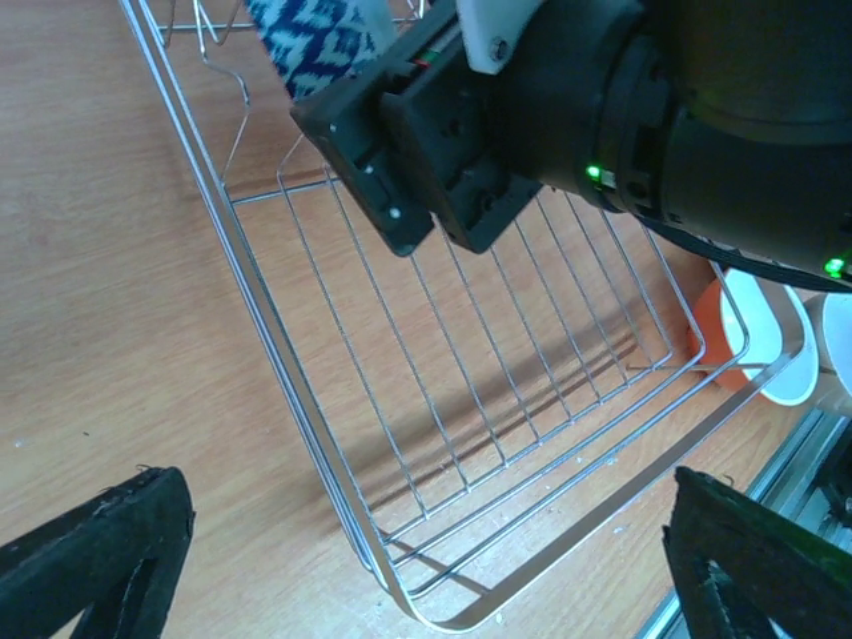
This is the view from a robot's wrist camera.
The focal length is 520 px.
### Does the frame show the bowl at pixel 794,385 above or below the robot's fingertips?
Above

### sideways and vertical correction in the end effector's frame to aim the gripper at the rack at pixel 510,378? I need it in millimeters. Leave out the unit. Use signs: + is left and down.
(-55, 118)

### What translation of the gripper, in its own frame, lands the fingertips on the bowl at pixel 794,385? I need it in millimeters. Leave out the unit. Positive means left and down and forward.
(-287, 154, 274)

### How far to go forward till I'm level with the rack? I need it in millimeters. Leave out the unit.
225

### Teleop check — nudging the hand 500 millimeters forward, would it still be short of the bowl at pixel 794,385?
No

